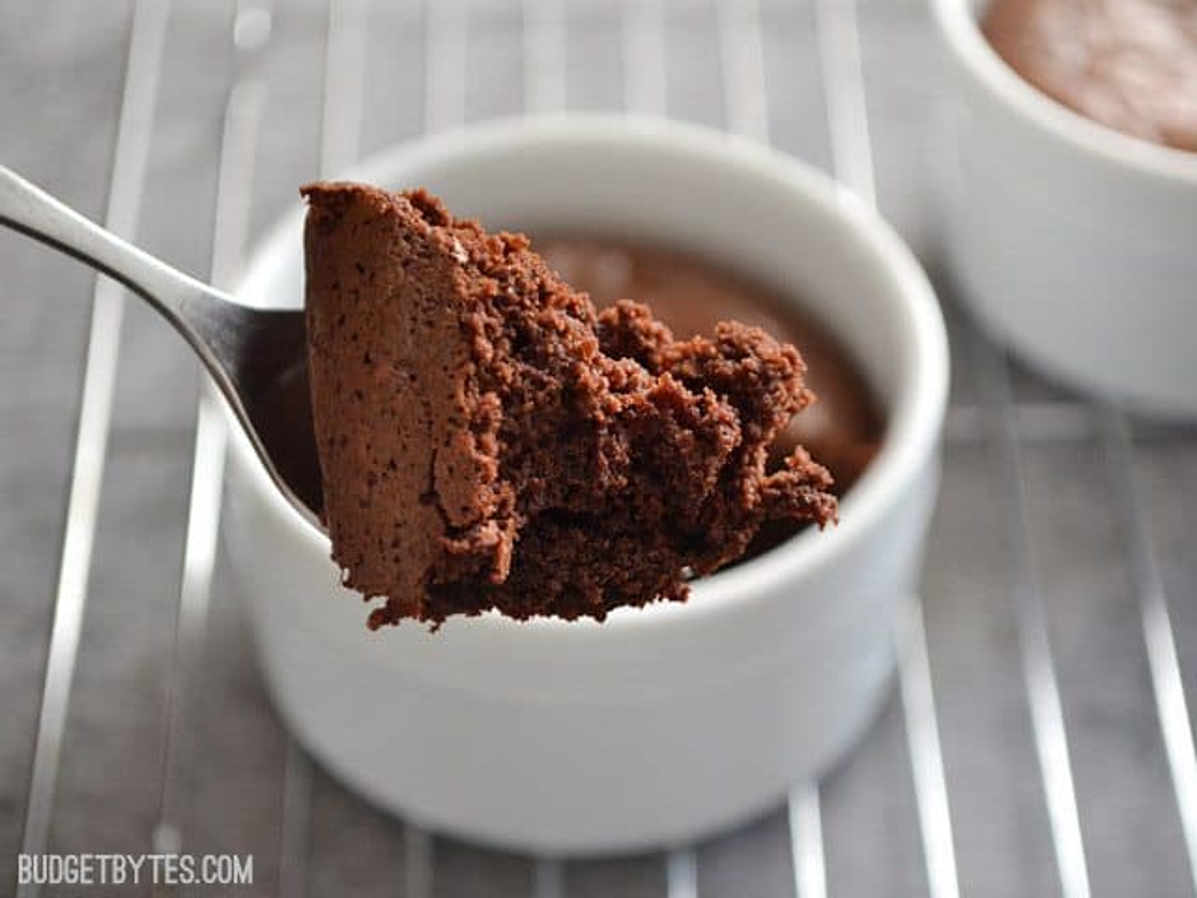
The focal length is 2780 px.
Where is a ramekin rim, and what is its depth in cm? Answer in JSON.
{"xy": [820, 191], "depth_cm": 36.4}
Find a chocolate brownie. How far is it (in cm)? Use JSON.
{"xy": [528, 423], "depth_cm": 28.3}
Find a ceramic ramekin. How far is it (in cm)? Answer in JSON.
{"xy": [651, 666], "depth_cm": 32.0}
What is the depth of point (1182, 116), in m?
0.381
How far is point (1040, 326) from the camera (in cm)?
39.7
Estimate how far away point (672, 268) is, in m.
0.369
